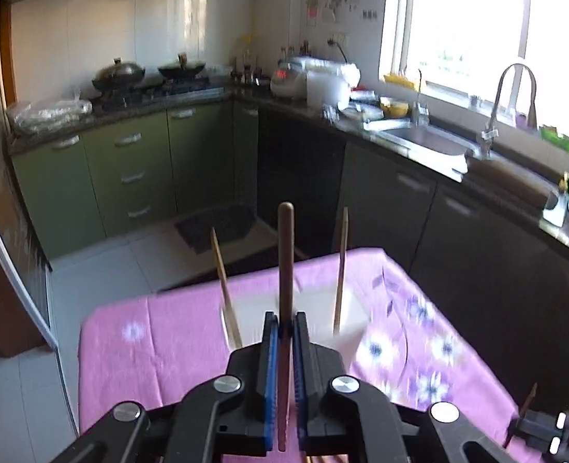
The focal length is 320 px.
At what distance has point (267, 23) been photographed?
76.20 inches

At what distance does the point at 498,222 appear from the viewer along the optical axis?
0.76 metres

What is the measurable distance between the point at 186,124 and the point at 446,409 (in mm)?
1808

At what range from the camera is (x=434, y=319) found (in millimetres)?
500

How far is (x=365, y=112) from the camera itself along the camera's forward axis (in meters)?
1.27

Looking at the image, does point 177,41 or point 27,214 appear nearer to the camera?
point 27,214

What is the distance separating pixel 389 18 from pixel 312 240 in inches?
50.24

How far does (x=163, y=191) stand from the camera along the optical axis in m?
1.78

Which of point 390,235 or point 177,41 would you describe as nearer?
point 390,235

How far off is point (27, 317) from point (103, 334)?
968 millimetres

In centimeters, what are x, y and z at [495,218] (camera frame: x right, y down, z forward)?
(59.9, -4.4, 76.1)

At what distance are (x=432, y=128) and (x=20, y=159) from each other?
78.19 inches

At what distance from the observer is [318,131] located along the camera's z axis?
1.27 m

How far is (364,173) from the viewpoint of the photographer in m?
1.14

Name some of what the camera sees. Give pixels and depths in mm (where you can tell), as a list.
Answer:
- holder (351, 314): 309 mm
- dark brown chopstick (285, 263)
- sink (426, 141)

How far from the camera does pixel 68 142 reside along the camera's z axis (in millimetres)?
1272

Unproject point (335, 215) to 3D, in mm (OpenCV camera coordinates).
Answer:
(220, -68, 1360)

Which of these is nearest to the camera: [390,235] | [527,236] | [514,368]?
[527,236]
